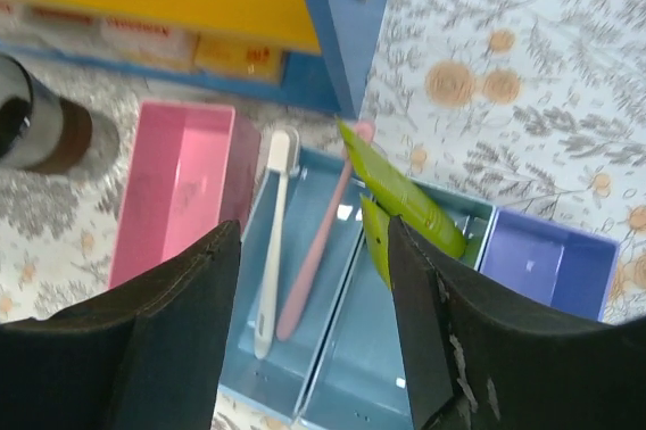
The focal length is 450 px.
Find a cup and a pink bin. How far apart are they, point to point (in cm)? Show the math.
Cup: at (42, 137), depth ≈ 30.8 cm
Pink bin: at (195, 151), depth ≈ 38.6 cm
Gap in the image plane ≈ 8.5 cm
Depth gap = 38.6 - 30.8 = 7.8 cm
Total distance = √(gap in the image plane² + depth gap²) = √(8.5² + 7.8²) = 11.5 cm
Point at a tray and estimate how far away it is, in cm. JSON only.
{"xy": [273, 382], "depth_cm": 31.2}
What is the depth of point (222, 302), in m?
0.12
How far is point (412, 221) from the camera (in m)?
0.27
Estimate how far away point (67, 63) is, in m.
0.42
